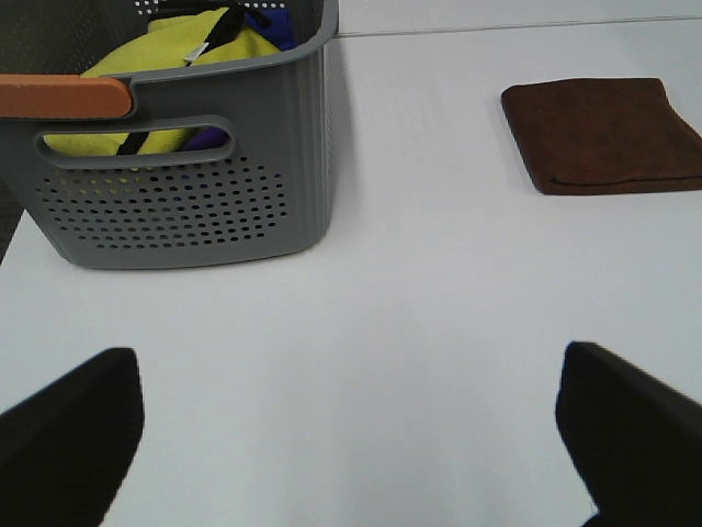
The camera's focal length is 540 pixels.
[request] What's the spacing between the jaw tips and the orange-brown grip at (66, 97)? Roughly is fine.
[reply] 24 centimetres.
